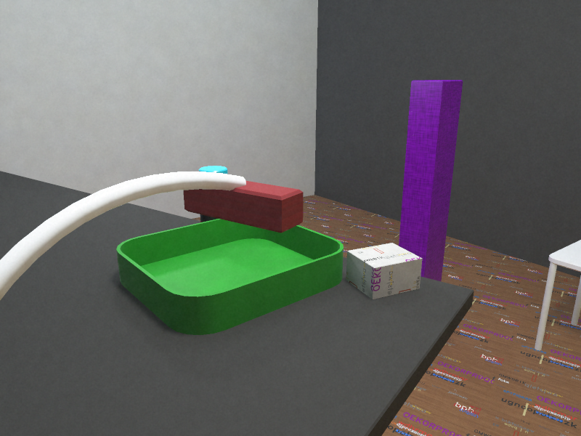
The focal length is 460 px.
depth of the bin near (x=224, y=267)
about 80.0 centimetres
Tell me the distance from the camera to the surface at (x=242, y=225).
about 92.6 centimetres
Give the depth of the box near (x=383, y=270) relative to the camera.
about 68.4 centimetres
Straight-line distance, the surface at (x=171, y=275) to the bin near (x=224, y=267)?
about 9.1 centimetres
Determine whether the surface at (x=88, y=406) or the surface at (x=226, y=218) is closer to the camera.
the surface at (x=226, y=218)
